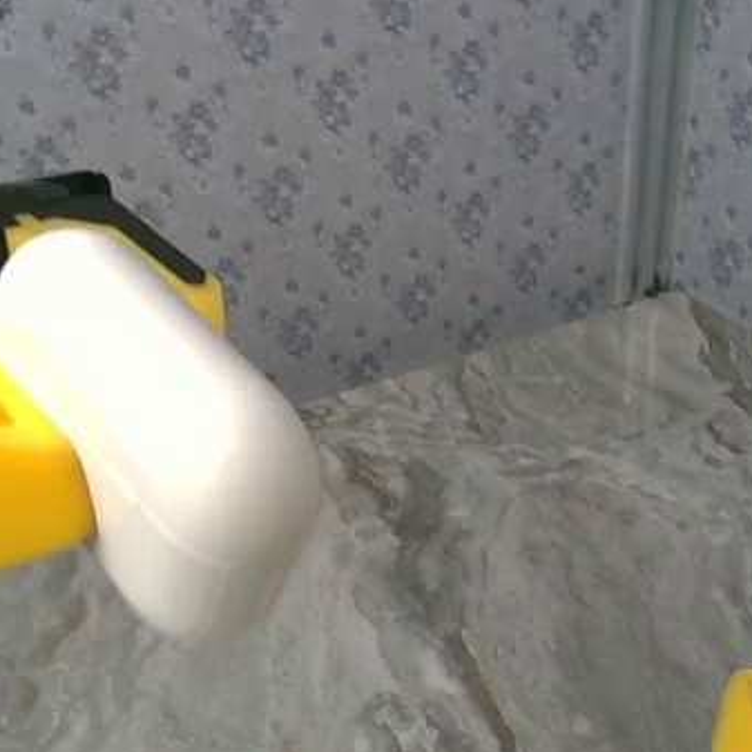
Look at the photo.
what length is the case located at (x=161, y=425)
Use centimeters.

6.0

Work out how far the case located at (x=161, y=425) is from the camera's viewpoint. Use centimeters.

10.4

